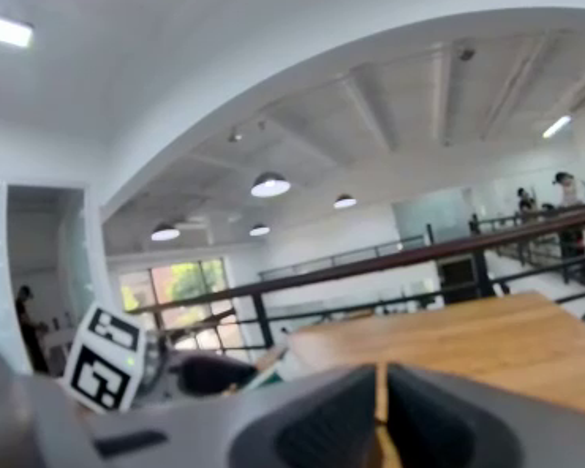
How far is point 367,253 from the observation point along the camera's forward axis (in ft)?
20.017

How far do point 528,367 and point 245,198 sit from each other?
282.67 inches

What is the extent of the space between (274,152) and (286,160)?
51.5 centimetres

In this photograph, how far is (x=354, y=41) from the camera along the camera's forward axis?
3.528 feet

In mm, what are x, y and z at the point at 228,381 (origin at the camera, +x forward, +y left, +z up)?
(282, 90, -180)

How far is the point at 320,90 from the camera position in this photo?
363.8 centimetres

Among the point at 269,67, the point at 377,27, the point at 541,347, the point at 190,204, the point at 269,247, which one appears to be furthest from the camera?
the point at 269,247

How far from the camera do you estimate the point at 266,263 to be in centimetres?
776.3

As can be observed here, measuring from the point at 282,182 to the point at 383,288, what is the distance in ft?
13.840

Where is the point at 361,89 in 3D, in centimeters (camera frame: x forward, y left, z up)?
(363.9, -100.4, 248.6)

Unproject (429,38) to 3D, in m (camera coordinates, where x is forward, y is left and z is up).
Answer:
(0.976, -0.651, 1.125)

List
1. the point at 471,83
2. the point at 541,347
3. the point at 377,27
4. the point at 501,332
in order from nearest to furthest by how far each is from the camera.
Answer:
1. the point at 541,347
2. the point at 501,332
3. the point at 377,27
4. the point at 471,83

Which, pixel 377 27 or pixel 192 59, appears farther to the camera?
pixel 192 59

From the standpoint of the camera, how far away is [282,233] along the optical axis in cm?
742.8

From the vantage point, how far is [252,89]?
1.426 metres

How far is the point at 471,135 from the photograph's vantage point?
465.9cm

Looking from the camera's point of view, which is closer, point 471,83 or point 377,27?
point 377,27

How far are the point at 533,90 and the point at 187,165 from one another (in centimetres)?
714.8

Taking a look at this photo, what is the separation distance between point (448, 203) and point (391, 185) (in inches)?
63.42

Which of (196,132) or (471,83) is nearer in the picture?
(196,132)

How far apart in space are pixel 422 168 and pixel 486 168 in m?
1.660

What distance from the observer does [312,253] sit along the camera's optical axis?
6.970m

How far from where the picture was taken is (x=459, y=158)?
4.886m
